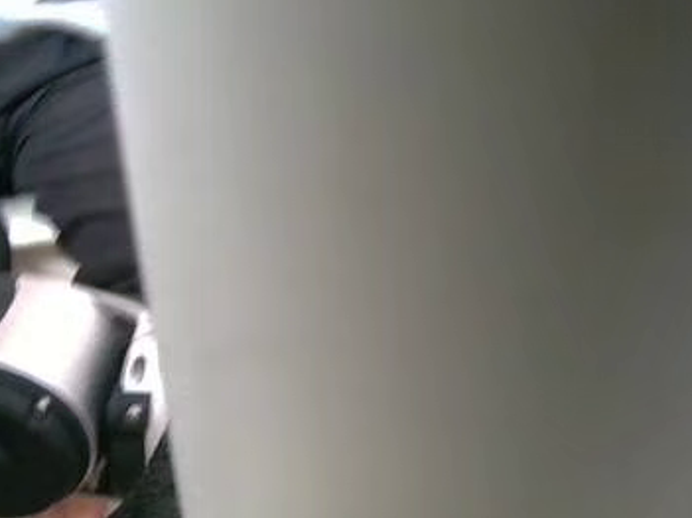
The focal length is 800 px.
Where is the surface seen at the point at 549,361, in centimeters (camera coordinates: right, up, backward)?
(1.2, -0.6, -4.8)

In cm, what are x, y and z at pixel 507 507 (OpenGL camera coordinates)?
(1.1, -1.7, -5.2)

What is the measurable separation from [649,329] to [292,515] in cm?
2.8

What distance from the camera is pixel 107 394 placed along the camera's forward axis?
0.26m

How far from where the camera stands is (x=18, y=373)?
0.800 feet

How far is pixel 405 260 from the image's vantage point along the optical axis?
0.05m

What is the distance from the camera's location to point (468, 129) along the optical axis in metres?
0.05

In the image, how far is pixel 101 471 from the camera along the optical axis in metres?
0.27

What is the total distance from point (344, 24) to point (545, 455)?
0.03 m

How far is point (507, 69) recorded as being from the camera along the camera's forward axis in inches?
1.77

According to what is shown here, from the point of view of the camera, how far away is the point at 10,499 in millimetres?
255

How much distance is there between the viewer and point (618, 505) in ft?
0.17

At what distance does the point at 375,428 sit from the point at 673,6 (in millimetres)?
30

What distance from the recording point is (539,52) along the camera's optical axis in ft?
0.15

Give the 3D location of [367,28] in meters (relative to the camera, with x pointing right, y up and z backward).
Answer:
(0.001, 0.013, -0.046)
